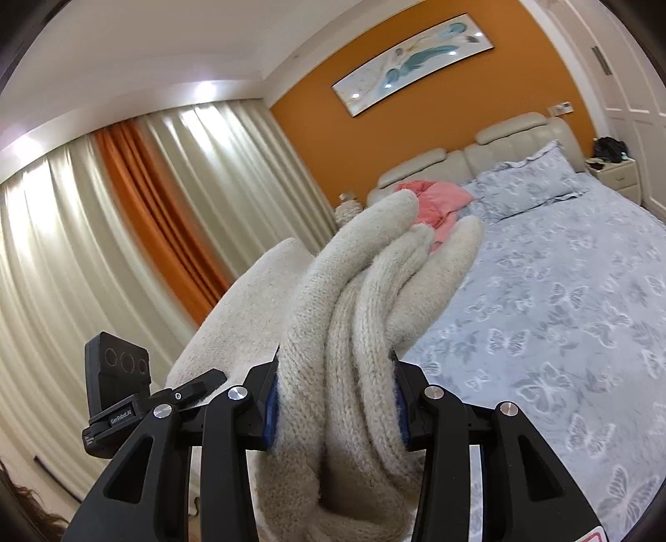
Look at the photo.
Compare the depth of the point at <229, 209> and the point at <359, 176>. Which is farther? the point at <359, 176>
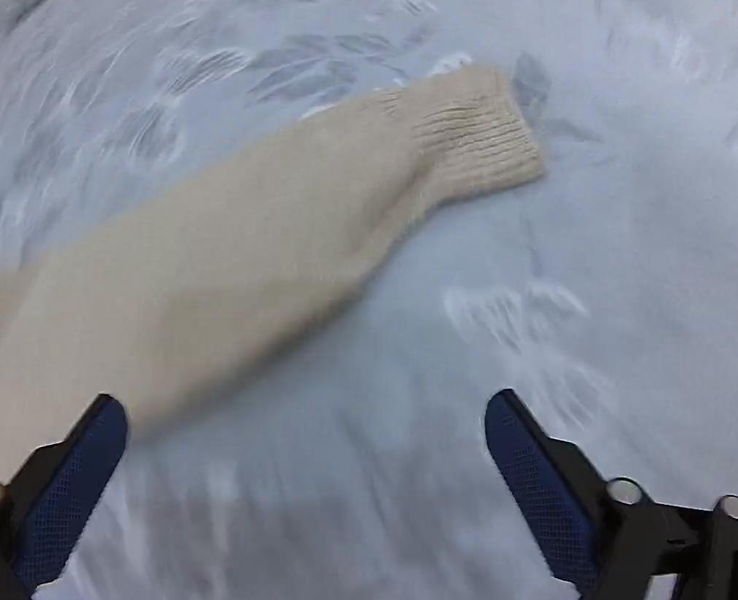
Compare the depth of the point at <222, 328> and the point at <423, 447>. Which is farther? the point at <222, 328>
